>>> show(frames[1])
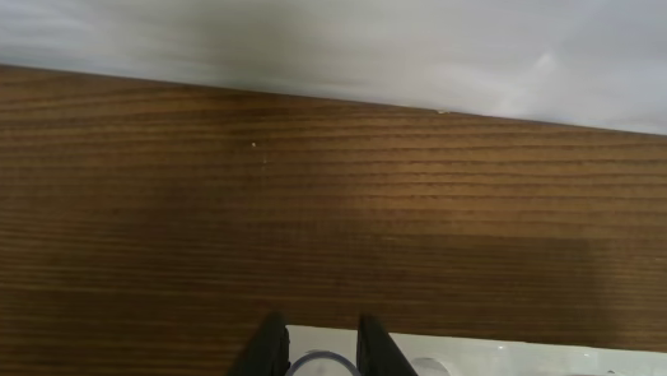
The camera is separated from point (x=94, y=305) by 19.5 centimeters.
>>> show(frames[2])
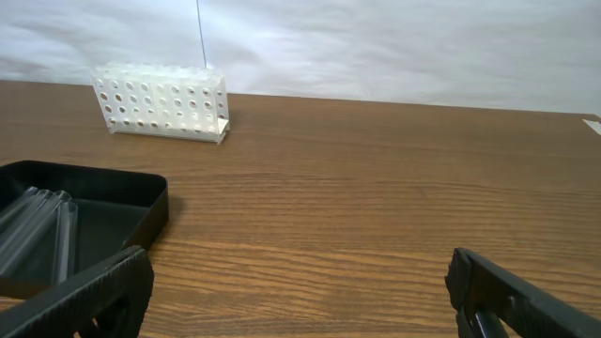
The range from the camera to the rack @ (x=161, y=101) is 43.1 centimeters.
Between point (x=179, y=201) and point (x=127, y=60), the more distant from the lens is point (x=127, y=60).
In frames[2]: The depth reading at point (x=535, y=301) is 6.3 centimeters.
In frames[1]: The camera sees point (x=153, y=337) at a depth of 19.4 centimeters.
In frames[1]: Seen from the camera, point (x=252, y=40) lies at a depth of 21.7 centimeters.
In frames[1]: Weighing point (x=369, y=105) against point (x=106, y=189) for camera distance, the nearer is point (x=106, y=189).
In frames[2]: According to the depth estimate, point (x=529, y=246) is 31.9 centimeters from the camera.
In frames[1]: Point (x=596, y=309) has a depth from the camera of 22.7 centimeters.
